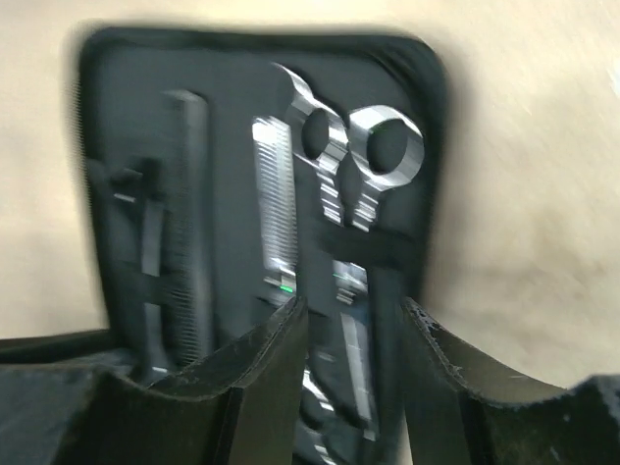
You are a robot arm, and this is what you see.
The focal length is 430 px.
- Exercise: find the lateral displacement from the fingertips to the black case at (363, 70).
- 0.5 centimeters right
- How far off is the scissors from the hand's fingertips?
- 6.5 centimeters
- Suppose you drive the end effector forward by 5 centimeters. Would you still come up short of the black case?
- Yes
